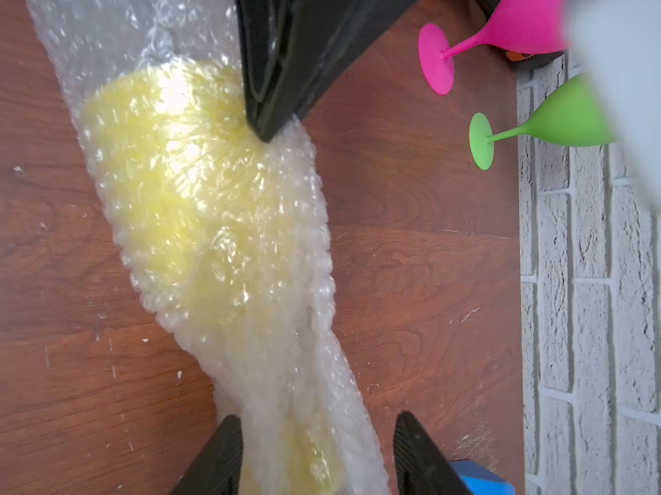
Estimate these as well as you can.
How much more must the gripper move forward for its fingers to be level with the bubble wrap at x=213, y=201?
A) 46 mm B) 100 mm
A)
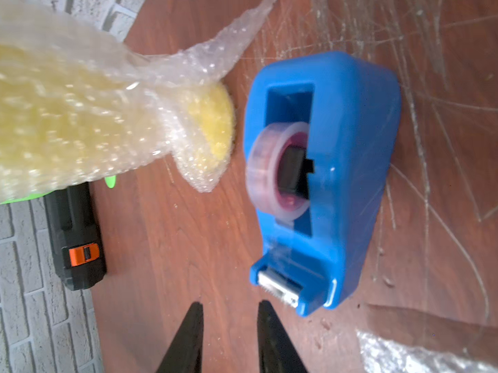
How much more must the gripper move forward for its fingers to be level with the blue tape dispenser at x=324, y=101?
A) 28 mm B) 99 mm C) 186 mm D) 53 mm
A)
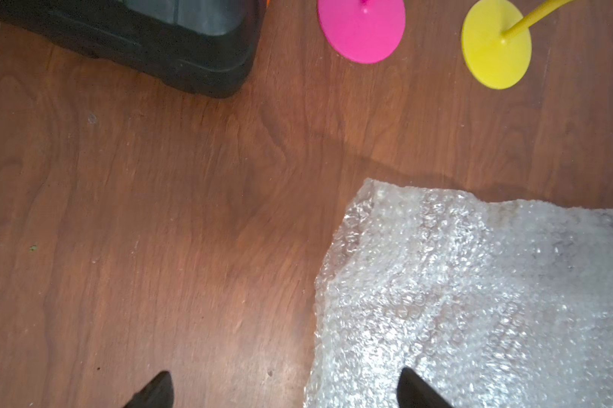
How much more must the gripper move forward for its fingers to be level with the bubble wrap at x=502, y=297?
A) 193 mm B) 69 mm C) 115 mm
C)
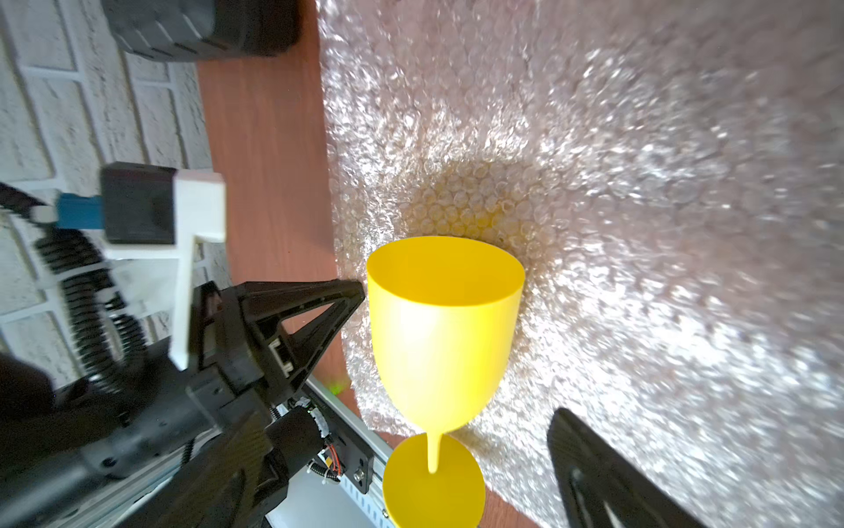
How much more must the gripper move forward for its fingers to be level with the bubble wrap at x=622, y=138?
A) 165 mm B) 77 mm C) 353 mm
B)
